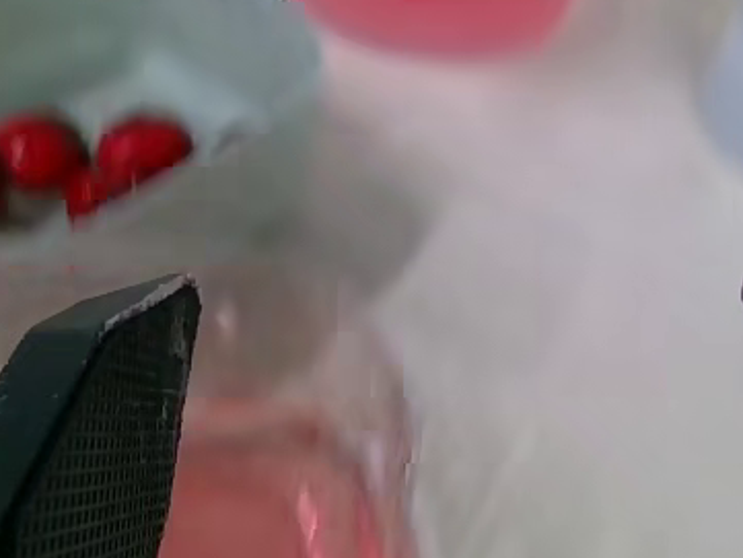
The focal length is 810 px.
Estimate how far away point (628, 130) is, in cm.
36.8
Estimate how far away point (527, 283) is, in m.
0.297
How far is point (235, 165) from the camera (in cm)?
24.6
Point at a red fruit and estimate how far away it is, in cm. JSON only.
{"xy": [40, 149], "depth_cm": 28.3}
